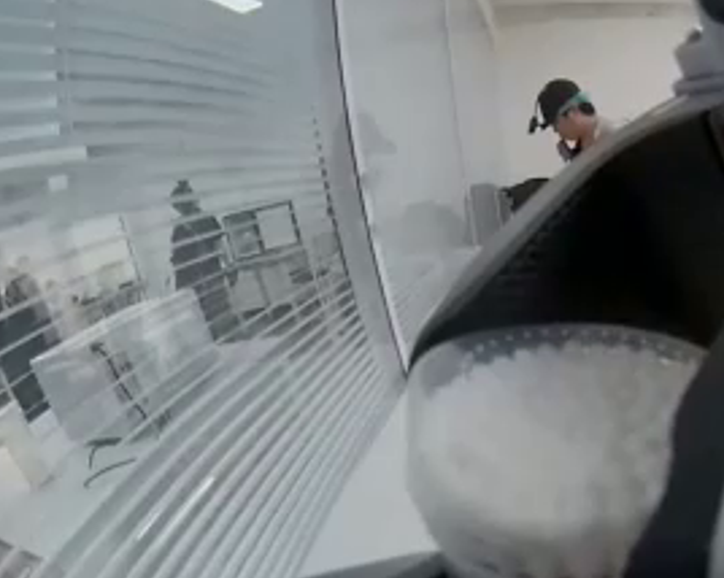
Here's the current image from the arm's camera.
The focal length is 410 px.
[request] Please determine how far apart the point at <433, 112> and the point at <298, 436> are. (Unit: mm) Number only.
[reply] 1216
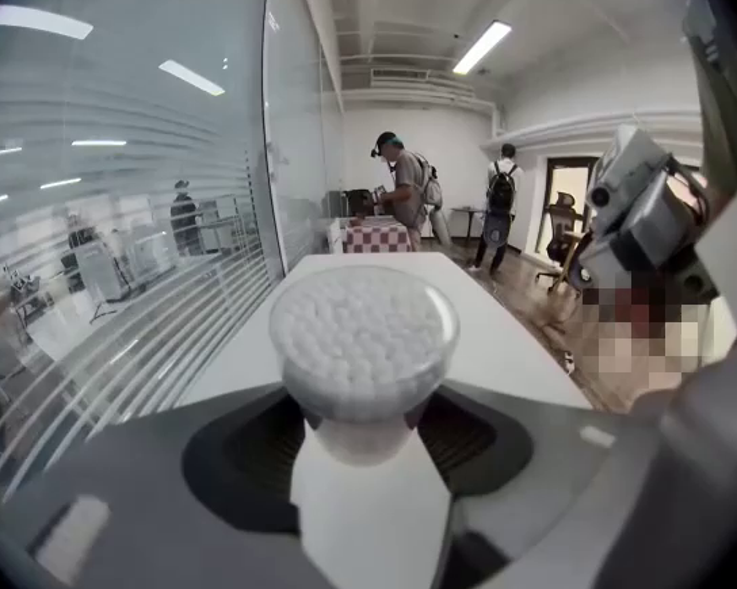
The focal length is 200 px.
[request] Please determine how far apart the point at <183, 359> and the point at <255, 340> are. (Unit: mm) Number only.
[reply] 134
